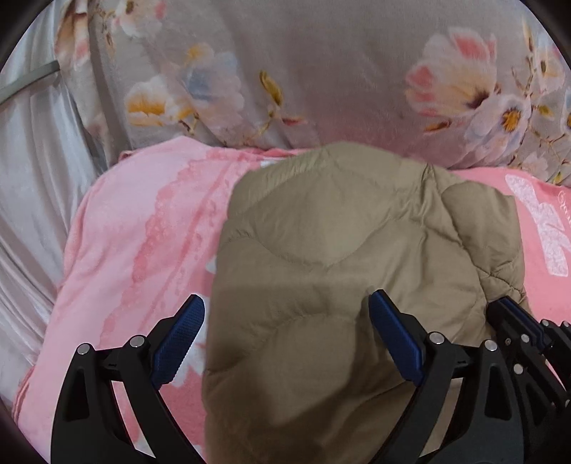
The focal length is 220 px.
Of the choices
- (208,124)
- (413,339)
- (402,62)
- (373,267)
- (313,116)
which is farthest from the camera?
(208,124)

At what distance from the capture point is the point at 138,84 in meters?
0.296

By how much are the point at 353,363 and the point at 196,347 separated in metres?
0.182

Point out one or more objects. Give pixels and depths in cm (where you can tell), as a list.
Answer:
- pale silky curtain [32,178]
- pink blanket [143,232]: 29.2 cm
- grey floral cover [321,71]: 26.3 cm
- tan quilted jacket [357,257]: 12.3 cm

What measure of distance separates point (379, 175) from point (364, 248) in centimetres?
6.7

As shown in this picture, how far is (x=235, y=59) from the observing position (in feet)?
0.877

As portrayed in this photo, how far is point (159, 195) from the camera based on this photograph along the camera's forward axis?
1.034ft

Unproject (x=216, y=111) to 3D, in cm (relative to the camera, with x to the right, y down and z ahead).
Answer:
(-13.4, -23.4, 36.8)

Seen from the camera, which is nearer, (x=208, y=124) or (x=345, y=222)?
(x=345, y=222)

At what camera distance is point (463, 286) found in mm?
112

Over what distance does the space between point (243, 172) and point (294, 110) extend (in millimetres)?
148

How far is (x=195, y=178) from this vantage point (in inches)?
14.04

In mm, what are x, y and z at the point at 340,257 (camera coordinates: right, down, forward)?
(32, 15, 123)

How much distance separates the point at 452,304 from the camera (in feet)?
0.344

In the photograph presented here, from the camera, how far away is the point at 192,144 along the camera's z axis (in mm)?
427

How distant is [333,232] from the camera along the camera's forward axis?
12.9 centimetres

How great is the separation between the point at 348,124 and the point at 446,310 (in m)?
0.338

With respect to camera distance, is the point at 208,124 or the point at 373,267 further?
the point at 208,124
